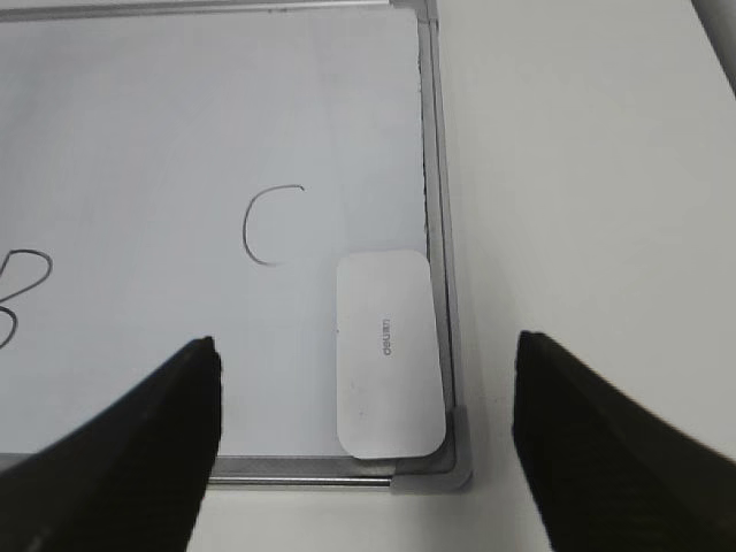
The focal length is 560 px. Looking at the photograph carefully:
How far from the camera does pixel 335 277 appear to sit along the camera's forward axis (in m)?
0.400

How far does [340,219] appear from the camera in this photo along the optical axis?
0.426 m

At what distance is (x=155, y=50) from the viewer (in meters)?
0.537

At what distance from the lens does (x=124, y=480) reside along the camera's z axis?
75 mm

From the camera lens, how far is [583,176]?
0.440m

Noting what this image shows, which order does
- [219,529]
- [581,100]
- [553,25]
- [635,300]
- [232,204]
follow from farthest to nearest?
[553,25]
[581,100]
[232,204]
[635,300]
[219,529]

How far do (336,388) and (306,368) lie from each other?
0.94 inches

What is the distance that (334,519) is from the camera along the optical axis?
325mm

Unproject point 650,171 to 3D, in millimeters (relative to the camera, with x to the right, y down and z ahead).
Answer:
(216, -64, 438)

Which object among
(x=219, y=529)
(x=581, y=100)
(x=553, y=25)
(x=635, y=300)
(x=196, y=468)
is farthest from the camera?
(x=553, y=25)

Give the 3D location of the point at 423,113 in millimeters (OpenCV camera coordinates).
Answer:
(45, -120, 479)

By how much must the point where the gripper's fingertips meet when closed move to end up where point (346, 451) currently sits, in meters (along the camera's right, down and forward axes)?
(-0.013, 0.092, 0.217)

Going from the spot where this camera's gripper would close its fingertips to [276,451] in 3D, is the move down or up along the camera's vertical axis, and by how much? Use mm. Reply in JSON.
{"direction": "down", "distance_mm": 93}

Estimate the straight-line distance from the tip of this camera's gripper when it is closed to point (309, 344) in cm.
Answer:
25.9

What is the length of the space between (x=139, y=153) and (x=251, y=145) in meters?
0.093

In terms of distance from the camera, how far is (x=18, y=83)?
20.64 inches

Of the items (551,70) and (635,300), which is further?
(551,70)

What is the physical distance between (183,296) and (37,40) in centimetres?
34.3

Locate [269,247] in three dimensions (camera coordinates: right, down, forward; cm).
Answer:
(-7.4, -0.5, 41.6)

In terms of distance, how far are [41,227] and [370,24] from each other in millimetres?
336

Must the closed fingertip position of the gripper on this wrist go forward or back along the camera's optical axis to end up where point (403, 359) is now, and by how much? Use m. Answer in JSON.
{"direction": "forward", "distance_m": 0.218}

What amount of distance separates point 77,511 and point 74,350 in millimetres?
361

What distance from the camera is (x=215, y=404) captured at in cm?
11.6

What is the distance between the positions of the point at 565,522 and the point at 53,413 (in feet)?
1.169

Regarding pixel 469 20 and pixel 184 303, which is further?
pixel 469 20

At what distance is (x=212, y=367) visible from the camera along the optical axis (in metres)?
0.113

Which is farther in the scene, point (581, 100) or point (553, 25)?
point (553, 25)
